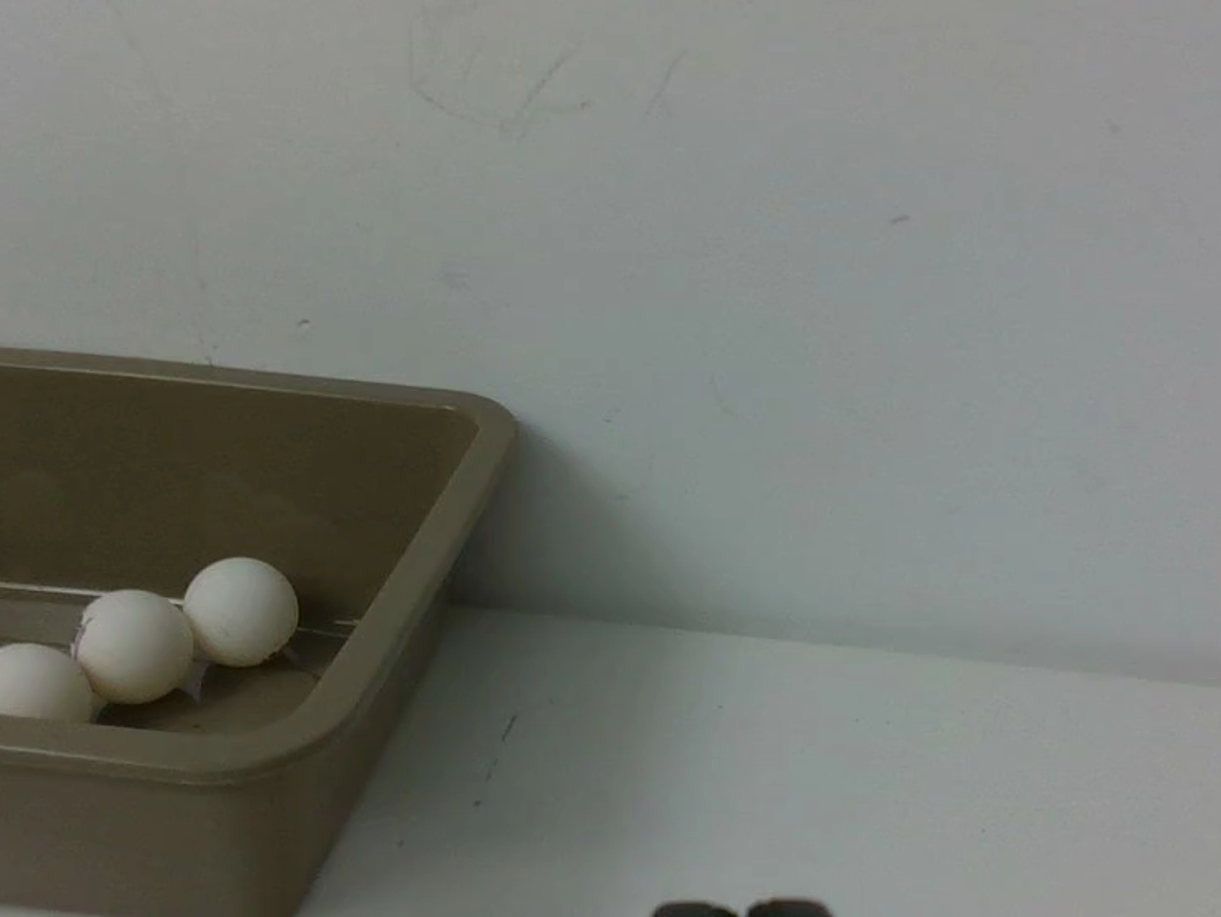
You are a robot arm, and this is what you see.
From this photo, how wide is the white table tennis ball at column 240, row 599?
3.8 centimeters

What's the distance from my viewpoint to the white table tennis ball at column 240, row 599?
54.2 centimeters

